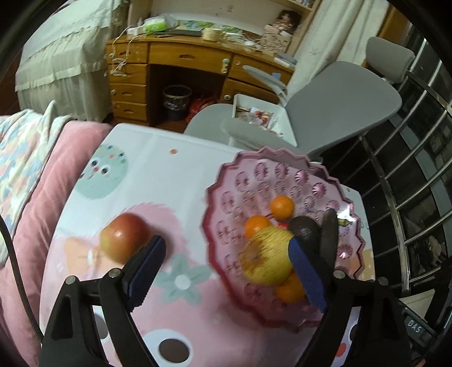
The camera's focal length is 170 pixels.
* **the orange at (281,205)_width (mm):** 38
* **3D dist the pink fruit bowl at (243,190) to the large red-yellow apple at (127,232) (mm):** 171
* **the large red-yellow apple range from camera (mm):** 164
